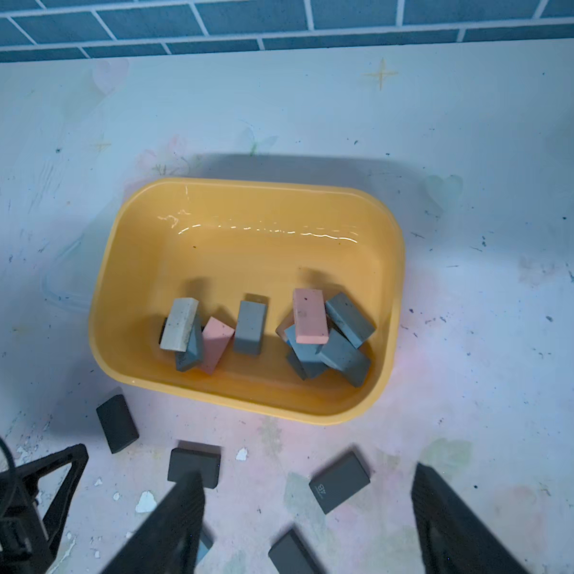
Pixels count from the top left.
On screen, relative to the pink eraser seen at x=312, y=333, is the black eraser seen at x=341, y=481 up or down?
Down
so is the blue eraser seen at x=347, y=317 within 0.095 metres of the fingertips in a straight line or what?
No
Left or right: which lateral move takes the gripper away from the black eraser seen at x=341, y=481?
Left
